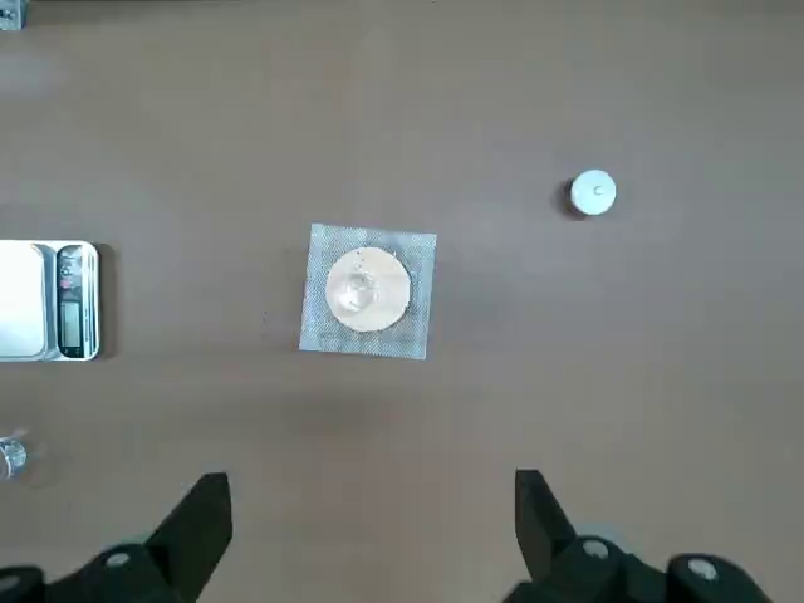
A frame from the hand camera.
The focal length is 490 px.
(1) To grasp the small white cap at [593, 194], what opening width is needed (cm)?
Solution: 5.2 cm.
